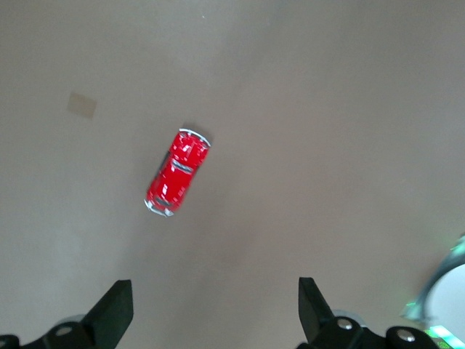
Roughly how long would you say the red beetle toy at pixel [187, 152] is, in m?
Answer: around 0.118 m
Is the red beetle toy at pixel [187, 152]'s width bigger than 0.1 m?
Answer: no
